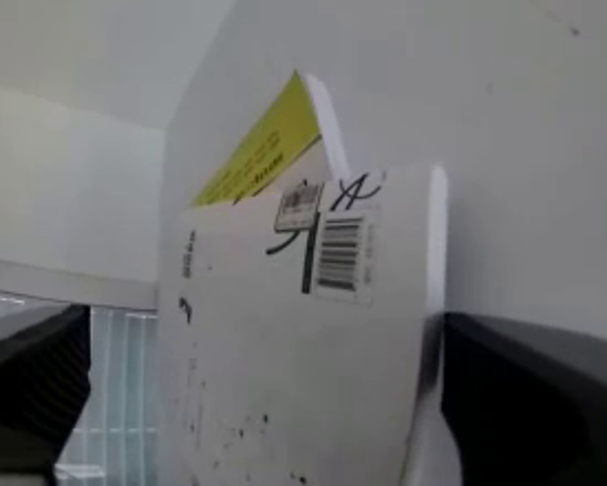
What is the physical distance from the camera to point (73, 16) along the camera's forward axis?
0.279m

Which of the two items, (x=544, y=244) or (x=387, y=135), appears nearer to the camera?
(x=544, y=244)

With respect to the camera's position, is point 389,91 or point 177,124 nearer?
point 389,91

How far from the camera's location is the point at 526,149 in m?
0.092

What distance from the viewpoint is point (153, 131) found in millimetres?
494

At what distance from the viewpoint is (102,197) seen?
0.423 m

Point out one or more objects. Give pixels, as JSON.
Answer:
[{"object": "white book", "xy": [292, 372]}, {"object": "yellow book", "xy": [261, 138]}]

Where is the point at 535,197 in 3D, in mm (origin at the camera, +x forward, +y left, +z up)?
(91, -69, 10)

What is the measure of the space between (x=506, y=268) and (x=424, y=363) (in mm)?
37

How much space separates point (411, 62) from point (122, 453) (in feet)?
1.581

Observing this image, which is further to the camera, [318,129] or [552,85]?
[318,129]

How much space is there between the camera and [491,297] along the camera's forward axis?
0.334 ft

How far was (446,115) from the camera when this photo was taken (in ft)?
0.374

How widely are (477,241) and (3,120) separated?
557 millimetres

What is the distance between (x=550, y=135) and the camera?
3.38 inches

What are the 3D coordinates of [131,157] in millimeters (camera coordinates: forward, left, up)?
(464, 268, 125)

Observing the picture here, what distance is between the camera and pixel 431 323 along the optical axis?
9.9 centimetres

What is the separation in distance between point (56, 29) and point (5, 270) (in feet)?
1.024
